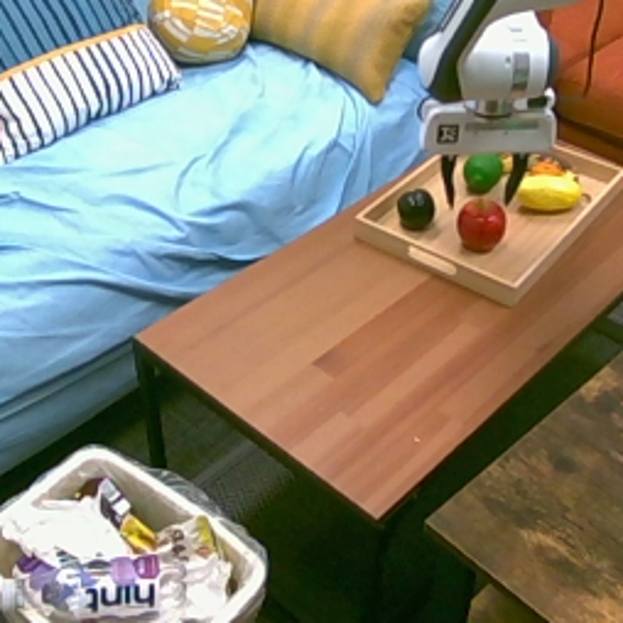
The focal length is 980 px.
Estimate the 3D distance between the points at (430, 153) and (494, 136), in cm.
9.6
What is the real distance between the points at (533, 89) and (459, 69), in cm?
11.5
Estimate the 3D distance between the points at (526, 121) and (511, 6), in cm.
33.6
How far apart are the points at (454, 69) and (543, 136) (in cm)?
27.5
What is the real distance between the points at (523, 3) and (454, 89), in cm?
16.9
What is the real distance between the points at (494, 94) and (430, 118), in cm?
16.2
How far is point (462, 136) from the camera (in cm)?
142.4
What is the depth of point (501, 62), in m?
1.242
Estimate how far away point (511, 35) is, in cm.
126.1
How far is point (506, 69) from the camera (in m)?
1.245
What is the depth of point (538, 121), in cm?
141.9
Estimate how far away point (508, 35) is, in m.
1.261
